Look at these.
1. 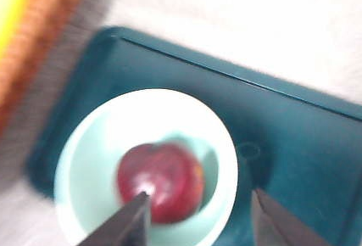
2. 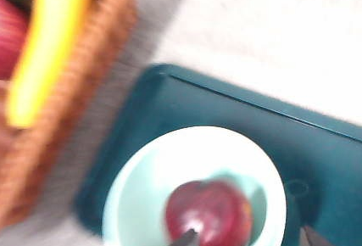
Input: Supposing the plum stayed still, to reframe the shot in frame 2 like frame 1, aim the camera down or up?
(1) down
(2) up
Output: (1)
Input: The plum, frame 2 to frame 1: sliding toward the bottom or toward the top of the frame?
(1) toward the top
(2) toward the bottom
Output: (1)
